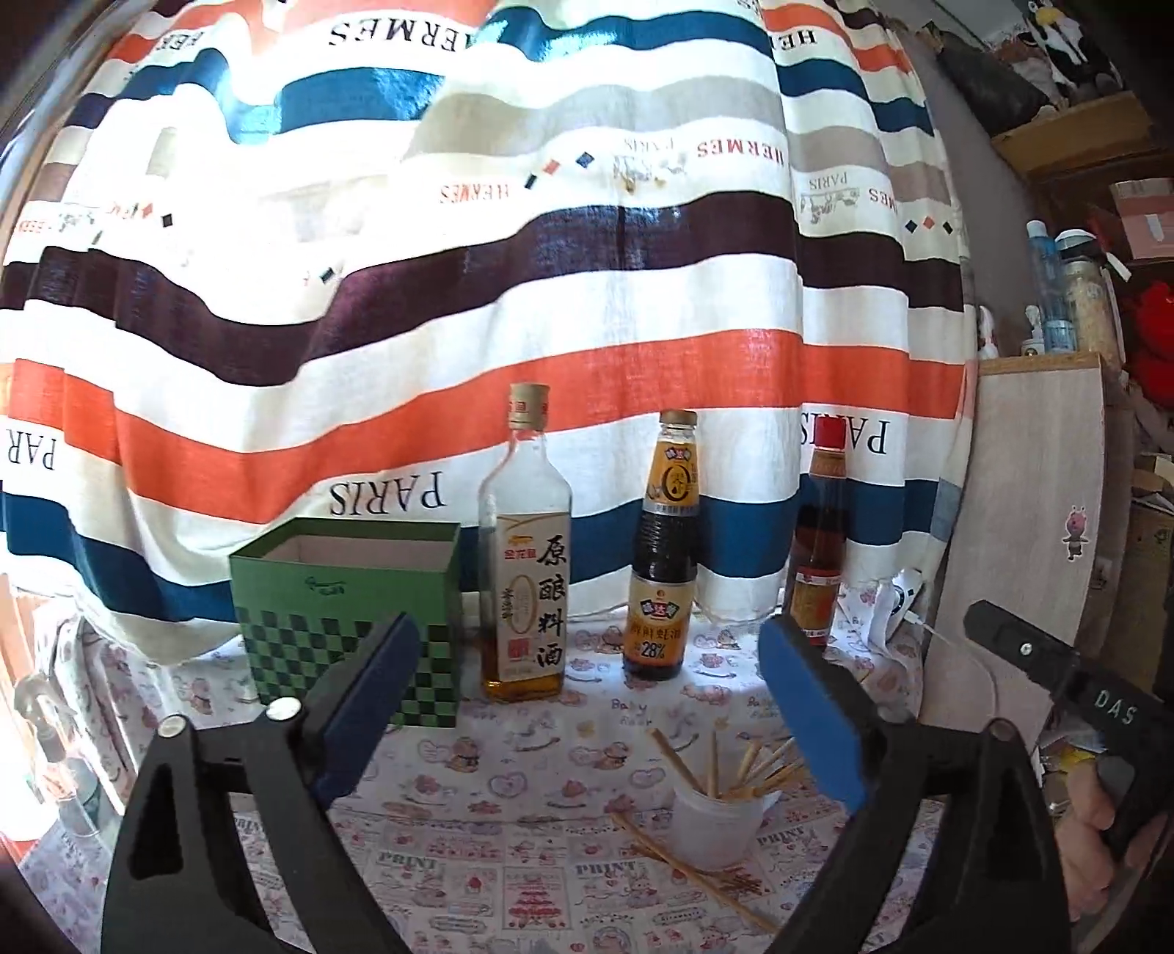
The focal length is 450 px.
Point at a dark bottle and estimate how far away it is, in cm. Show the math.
Location: (658, 597)
Endpoints: (635, 542), (694, 548)
Apparent size = √((694 - 635)² + (548 - 542)²) = 59 px
Physical size ≈ 5.2 cm
Depth = focal length × physical size / apparent size = 450 × 5.2 / 59 = 39.7 cm
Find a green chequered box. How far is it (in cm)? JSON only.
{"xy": [312, 584], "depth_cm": 26.5}
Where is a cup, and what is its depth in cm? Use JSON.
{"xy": [711, 836], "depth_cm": 28.3}
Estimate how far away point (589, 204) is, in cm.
33.2
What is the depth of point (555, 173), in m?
0.325
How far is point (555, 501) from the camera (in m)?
0.339
